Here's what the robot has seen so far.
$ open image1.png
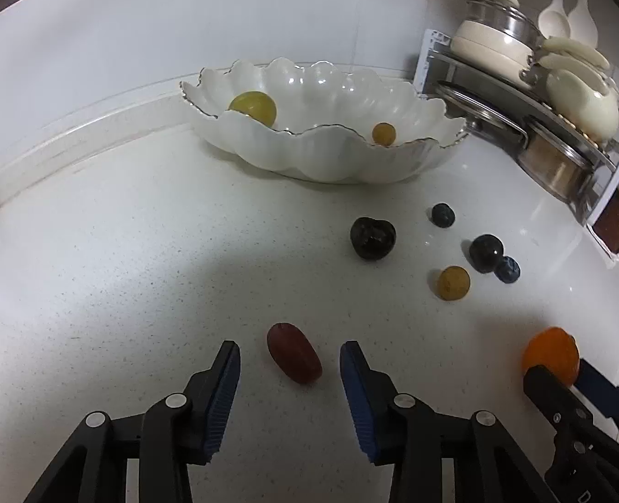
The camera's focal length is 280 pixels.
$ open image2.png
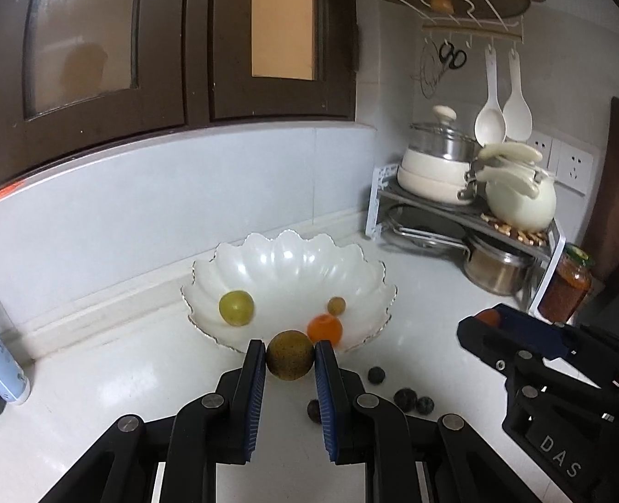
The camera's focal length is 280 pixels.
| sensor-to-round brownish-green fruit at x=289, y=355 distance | 11 centimetres |
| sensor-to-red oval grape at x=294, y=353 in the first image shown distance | 12 centimetres |
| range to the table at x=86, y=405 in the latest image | 23 centimetres |
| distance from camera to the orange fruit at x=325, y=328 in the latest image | 34 centimetres |
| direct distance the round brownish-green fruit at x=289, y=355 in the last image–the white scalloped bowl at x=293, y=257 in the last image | 38 centimetres |
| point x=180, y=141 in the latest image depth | 35 centimetres |
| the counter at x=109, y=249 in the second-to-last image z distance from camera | 16 centimetres |
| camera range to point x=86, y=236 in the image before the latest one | 17 centimetres |
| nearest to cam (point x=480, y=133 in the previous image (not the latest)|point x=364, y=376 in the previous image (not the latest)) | Point x=364, y=376 in the previous image (not the latest) |
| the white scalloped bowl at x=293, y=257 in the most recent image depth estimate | 49 centimetres |
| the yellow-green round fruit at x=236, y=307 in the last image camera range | 36 centimetres |
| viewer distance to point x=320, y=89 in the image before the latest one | 35 centimetres |
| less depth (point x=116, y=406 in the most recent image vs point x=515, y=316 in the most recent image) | Point x=515, y=316 in the most recent image |
